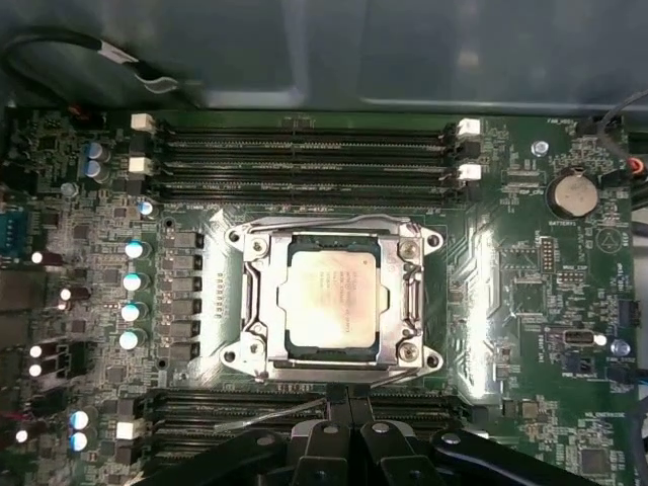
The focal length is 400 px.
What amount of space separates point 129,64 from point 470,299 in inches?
7.07

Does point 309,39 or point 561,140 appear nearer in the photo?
point 309,39

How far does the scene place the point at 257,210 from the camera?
7.57 inches

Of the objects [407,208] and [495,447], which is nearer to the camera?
[495,447]

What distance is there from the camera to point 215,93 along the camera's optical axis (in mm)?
190

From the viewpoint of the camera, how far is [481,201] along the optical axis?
192 millimetres

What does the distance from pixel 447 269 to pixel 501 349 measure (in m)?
0.04

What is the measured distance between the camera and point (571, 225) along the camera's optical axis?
0.19 meters

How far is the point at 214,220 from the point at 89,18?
0.297ft

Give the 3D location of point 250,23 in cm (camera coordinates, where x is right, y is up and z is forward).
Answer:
(-2.4, 7.7, 13.7)

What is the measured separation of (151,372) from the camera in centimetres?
18.7

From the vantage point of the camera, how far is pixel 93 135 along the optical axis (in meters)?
0.20

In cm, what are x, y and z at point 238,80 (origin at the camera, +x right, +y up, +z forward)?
(-3.7, 7.5, 17.9)

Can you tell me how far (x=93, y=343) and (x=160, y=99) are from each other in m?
0.12

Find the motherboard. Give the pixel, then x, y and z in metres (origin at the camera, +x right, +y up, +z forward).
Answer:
(528, 282), at (0.097, -0.017, 0.189)

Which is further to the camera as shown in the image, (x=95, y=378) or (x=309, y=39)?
(x=95, y=378)

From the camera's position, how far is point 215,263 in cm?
19.0

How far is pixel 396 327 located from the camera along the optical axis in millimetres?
181
